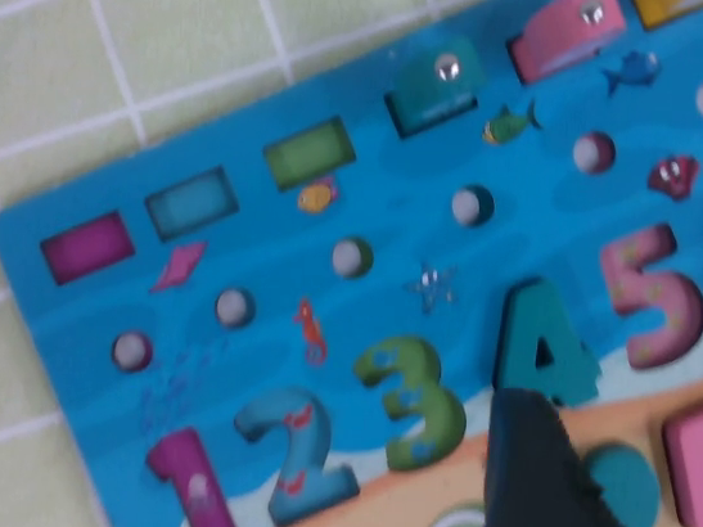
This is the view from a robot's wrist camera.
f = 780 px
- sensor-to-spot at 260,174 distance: 0.234 m
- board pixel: 211,262
